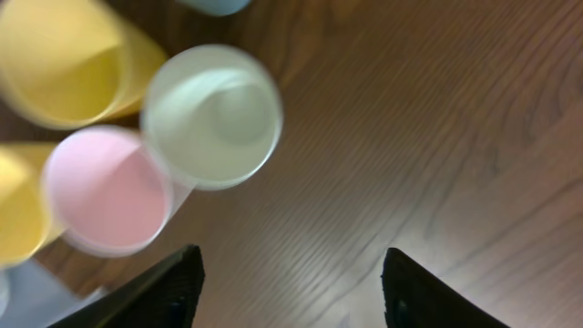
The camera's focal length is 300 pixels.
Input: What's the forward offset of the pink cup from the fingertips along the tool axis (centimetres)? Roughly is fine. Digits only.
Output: 9
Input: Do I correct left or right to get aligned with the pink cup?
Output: left
